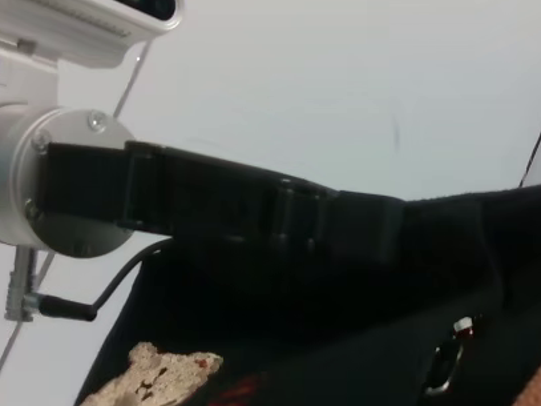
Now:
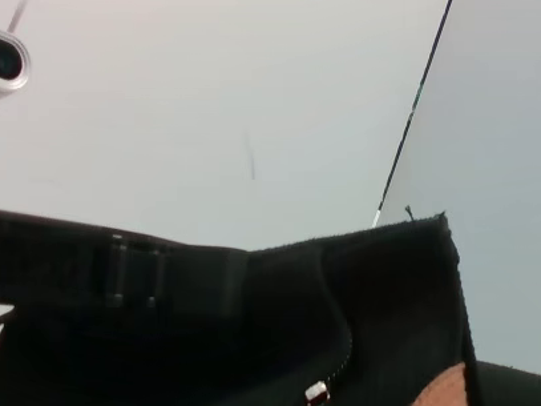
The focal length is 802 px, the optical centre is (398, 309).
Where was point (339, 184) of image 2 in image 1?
[479, 162]
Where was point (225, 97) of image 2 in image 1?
[370, 70]
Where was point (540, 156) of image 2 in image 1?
out of view
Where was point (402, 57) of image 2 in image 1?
out of view
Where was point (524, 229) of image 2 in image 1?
out of view
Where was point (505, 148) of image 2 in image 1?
out of view
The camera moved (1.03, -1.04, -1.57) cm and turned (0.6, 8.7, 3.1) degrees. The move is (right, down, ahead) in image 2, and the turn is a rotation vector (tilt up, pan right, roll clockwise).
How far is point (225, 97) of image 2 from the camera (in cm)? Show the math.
Match in image 1: (370, 70)
Lens distortion: small
Without the rotation = (370, 70) rotated by (-0.6, -8.7, -3.1) degrees = (234, 80)
Disparity in y = 80 - 97 = -17 px
Pixels from centre = 80 - 309 = -229 px
Depth = (focal length * move down - pixels from centre * move ahead) / disparity = (802 * (-1.04) - (-229) * (-1.57)) / (-17) = (-834.08 - 359.53) / (-17) = -1193.61 / (-17) = 70.2 cm
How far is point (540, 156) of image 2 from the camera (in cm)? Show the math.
Match in image 1: out of view, so can't triangulate
Depth ~ 71.9 cm
